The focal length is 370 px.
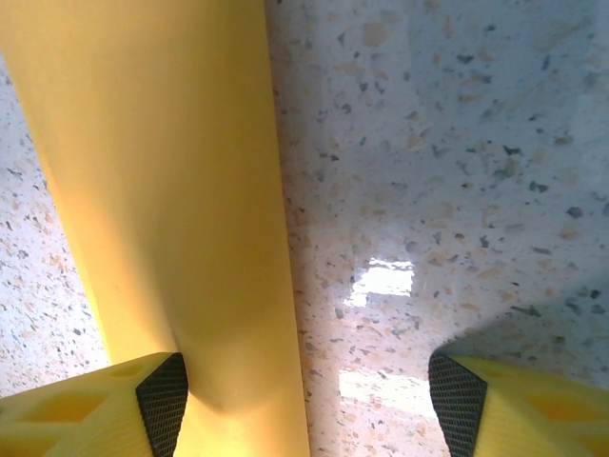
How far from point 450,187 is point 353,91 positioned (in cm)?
2.7

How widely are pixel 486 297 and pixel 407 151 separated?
0.04 m

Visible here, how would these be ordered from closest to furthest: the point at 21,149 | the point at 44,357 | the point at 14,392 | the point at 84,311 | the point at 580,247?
the point at 580,247, the point at 21,149, the point at 84,311, the point at 44,357, the point at 14,392

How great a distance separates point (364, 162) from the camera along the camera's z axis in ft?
0.25

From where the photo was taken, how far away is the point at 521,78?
0.06 meters

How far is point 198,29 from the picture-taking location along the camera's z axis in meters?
0.07

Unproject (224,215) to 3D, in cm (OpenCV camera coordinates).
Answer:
(-1.9, -0.4, 8.6)

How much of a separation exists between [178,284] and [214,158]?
3.6 centimetres

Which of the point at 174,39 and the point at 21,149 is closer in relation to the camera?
the point at 174,39

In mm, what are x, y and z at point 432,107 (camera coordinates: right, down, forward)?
(23, -23, 68)

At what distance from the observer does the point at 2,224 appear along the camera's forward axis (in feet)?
0.46

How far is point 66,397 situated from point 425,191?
0.261 ft

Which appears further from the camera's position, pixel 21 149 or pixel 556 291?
pixel 21 149

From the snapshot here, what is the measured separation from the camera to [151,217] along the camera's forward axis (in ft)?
0.30

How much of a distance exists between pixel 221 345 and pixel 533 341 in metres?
0.07

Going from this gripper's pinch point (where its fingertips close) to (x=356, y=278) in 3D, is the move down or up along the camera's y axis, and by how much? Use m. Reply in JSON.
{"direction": "up", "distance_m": 0.024}

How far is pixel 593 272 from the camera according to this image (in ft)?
0.23

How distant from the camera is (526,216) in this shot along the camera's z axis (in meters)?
0.07

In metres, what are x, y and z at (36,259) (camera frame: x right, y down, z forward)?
(-0.102, 0.010, 0.140)

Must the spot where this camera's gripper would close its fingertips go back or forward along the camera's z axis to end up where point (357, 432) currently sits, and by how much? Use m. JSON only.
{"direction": "forward", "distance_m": 0.019}

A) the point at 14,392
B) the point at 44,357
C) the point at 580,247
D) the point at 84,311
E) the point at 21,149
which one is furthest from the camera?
the point at 14,392

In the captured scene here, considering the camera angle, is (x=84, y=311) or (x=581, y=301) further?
(x=84, y=311)

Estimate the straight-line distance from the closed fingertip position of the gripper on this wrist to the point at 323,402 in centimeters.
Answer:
2.5

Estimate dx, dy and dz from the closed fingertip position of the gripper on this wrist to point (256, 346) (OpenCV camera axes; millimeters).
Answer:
(-14, -5, 5)

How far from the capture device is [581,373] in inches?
3.07

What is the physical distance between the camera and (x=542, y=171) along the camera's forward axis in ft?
0.21
